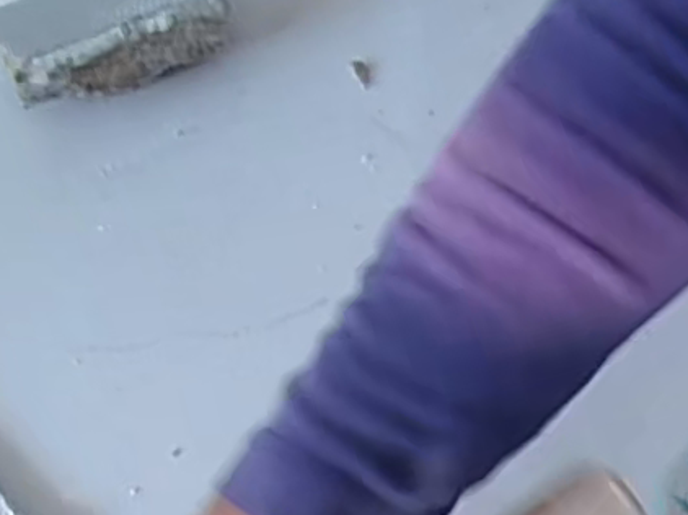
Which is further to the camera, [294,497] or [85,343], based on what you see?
[85,343]

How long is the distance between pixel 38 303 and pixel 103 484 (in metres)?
0.121

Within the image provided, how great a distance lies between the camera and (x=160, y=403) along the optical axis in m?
0.488

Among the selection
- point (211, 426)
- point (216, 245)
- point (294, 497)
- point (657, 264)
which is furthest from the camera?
point (216, 245)

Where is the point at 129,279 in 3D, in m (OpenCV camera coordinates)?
(-0.115, 0.012, 0.543)

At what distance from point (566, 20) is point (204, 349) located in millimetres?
289

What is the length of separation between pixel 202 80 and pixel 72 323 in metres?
0.187

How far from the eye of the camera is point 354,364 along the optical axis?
266 mm

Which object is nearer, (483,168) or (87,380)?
(483,168)

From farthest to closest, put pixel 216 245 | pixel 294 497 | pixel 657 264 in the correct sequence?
pixel 216 245 > pixel 657 264 > pixel 294 497

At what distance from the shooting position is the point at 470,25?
0.679 m

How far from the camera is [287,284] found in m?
0.536

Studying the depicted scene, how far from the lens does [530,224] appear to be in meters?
0.271

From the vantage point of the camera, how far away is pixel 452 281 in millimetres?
269

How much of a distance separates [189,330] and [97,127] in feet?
0.533

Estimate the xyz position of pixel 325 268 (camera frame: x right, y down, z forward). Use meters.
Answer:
(-0.010, 0.006, 0.544)

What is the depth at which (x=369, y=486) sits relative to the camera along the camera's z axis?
263 mm

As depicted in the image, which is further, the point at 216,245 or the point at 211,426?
the point at 216,245

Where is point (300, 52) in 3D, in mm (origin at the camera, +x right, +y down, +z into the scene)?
(-27, -129, 646)

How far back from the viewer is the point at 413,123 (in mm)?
621

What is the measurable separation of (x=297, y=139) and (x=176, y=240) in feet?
0.344

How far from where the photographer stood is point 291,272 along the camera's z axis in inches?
21.30

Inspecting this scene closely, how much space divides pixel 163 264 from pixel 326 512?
30.9cm
